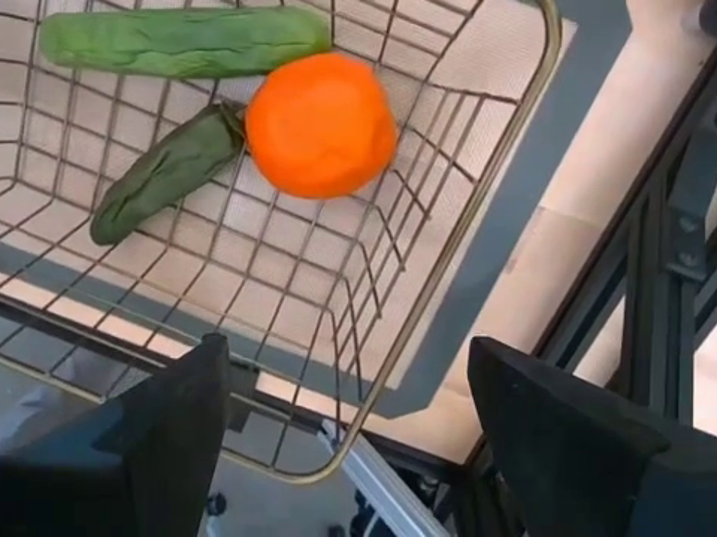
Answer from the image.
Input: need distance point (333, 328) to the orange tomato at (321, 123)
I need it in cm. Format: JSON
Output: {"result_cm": 15.4}
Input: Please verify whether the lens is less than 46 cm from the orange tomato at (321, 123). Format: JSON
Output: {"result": true}
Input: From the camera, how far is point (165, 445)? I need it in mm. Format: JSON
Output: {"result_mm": 67}
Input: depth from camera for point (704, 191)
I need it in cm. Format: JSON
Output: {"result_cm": 25.3}
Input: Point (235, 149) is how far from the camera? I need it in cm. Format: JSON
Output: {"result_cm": 26.7}
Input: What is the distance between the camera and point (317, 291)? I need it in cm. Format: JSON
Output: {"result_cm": 32.3}
